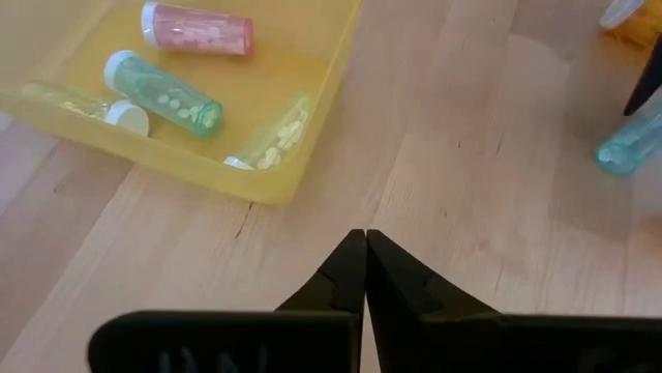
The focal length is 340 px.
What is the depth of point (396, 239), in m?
0.191
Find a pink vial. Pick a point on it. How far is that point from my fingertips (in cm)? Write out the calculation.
Where the fingertips would meet: at (365, 248), depth: about 11.0 cm
Pink vial: at (182, 29), depth: about 20.5 cm
Forward = object depth - fingertip depth = 20.5 - 11.0 = 9.5 cm
Right of the fingertips: about -10.4 cm
Down from the fingertips: about -11.8 cm
Distance = sqrt(forward^2 + right^2 + down^2) = sqrt(9.5^2 + (-10.4)^2 + (-11.8)^2) = 18.4 cm
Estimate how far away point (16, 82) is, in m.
0.209
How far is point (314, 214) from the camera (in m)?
0.194
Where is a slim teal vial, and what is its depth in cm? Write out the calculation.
Location: (139, 81)
Edges: (108, 62), (218, 127)
Span in the image = sqrt((218 - 108)^2 + (127 - 62)^2) = 128 px
True span: about 7.0 cm
Distance = focal length * true span / span in the image = 340 * 7.0 / 128 = 18.6 cm
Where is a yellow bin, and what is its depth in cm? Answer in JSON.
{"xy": [63, 34], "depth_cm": 22.2}
